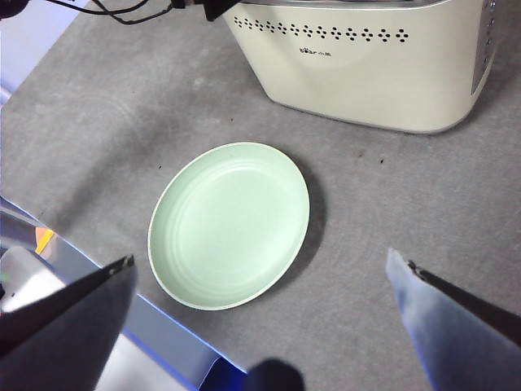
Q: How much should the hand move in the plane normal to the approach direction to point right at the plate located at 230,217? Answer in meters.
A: Left by 0.042 m and down by 0.110 m.
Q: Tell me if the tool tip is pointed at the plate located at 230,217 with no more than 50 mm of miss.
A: No.
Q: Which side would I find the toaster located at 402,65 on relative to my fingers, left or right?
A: Right.
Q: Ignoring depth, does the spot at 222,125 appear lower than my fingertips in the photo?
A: No.
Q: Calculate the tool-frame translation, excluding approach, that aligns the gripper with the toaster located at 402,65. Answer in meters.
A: Right by 0.111 m and up by 0.062 m.
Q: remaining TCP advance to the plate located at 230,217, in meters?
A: 0.278 m.
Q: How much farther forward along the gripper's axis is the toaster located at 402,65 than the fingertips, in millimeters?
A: 203 mm.
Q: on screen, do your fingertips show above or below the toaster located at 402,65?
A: Below.
